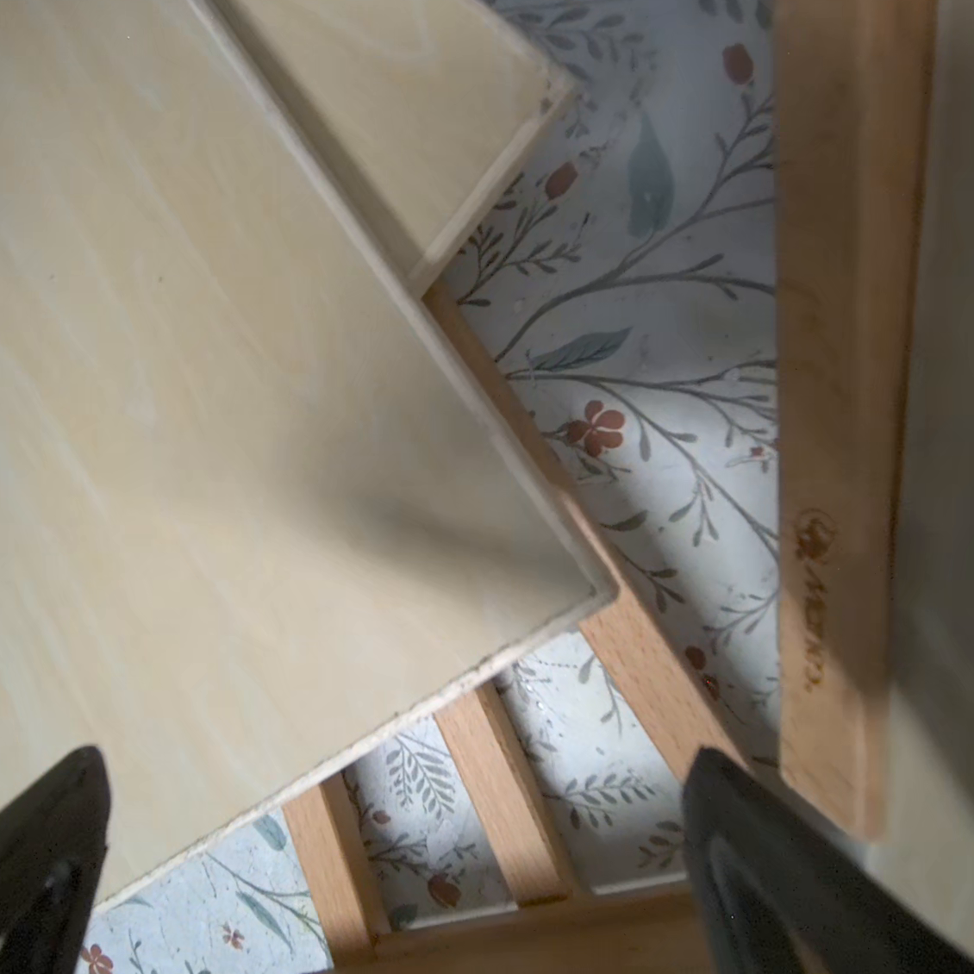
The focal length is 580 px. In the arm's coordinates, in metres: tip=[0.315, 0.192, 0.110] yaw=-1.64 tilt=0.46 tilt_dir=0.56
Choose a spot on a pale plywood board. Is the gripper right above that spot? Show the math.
Pale plywood board: at (97, 478)
Going straight down, the gripper lands at: (446, 693)
Gap right in the image ~ -0.092 m
Gap up in the image ~ 0.040 m
Image right, in the arm's axes = (cos(yaw), sin(yaw)) = (cos(-1.64), sin(-1.64)) = (-0.069, -0.998)
Image up, in the arm's axes = (-sin(yaw), cos(yaw)) = (0.998, -0.069)
Move = gap right * image right + gap up * image up = -0.092 * (-0.069, -0.998) + 0.040 * (0.998, -0.069) = (0.046, 0.089) m
Target = tip + move = (0.315, 0.192) + (0.046, 0.089) = (0.361, 0.281) m
Length of the move = sqrt(0.046**2 + 0.089**2) = 0.100 m
Lined up (within 0.02 m)? 0.100 >= 0.02, so no
